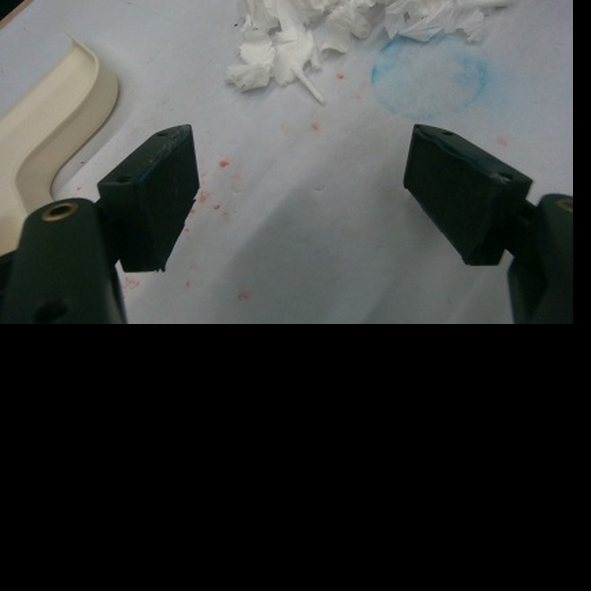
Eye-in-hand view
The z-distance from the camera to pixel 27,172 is 0.152 metres.
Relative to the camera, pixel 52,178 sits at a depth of 0.165 metres.
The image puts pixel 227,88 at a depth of 0.159 metres.
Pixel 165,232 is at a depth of 0.081 metres.
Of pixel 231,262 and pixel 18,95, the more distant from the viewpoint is pixel 18,95.
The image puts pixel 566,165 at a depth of 0.096 metres.
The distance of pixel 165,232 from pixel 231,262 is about 0.042 metres.
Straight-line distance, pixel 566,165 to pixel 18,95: 0.331 metres.
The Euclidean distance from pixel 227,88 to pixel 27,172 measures 0.113 metres.
